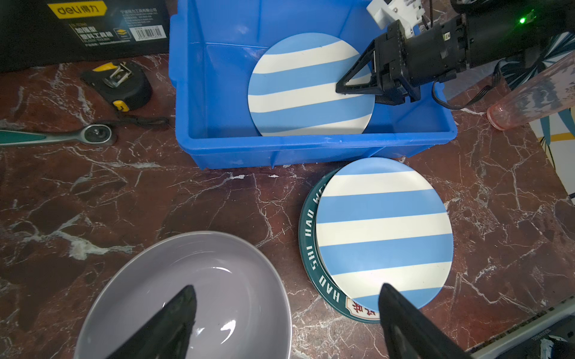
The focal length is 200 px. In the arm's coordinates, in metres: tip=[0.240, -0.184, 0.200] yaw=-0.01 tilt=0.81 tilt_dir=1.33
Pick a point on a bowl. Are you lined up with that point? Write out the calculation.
Bowl: pixel (224, 274)
Spot straight below the gripper: (252, 266)
Gap right in the image: about -0.036 m
Gap up in the image: about -0.007 m
Image right, in the arm's axes = (cos(yaw), sin(yaw)) = (cos(-0.01), sin(-0.01)) = (1.000, -0.010)
Image up, in the arm's axes = (-sin(yaw), cos(yaw)) = (0.010, 1.000)
Move = gap right * image right + gap up * image up = -0.036 * (1.000, -0.010) + (-0.007) * (0.010, 1.000) = (-0.036, -0.007) m
Goal = tip + move = (0.240, -0.184) + (-0.036, -0.007) = (0.204, -0.191) m
Distance to move = sqrt((-0.036)^2 + (-0.007)^2) = 0.037 m
Lined up (within 0.02 m)? 0.037 >= 0.02, so no
